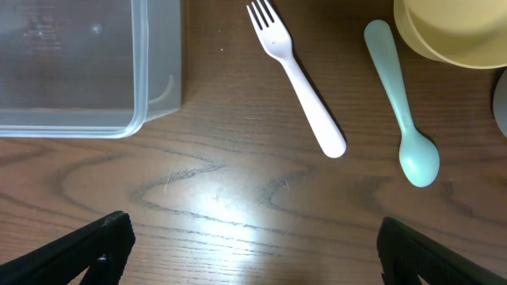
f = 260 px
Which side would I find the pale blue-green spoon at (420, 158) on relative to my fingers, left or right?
right
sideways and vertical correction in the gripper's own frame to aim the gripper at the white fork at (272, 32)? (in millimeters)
right by 18 mm, up by 65 mm
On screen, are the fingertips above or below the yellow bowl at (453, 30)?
below
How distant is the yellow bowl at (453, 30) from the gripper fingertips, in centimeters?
around 25.1 cm
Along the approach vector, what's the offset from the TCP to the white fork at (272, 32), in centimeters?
around 18.1 cm
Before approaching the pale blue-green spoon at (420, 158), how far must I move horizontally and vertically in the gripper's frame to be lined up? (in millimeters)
right by 154 mm, down by 40 mm
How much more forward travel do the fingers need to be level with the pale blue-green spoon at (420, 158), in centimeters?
around 13.6 cm
